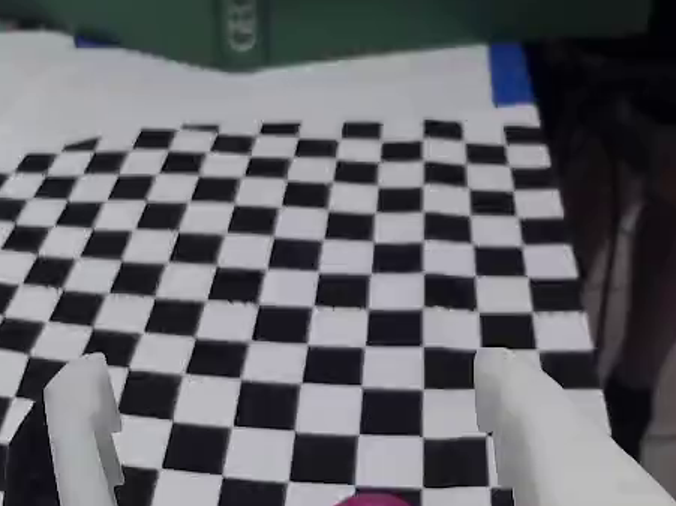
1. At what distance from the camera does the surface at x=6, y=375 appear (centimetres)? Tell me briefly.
26.9 cm from the camera.
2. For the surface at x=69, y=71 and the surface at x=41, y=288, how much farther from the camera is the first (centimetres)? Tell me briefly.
Close to 15.5 cm.
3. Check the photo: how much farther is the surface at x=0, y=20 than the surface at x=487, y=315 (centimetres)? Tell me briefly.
About 24.2 cm further away.
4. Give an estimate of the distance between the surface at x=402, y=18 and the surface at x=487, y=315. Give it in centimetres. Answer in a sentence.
It comes to 22.6 cm.
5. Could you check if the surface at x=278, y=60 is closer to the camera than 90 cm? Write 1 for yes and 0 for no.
1
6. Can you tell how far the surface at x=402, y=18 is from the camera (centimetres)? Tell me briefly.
Depth: 45.7 cm.
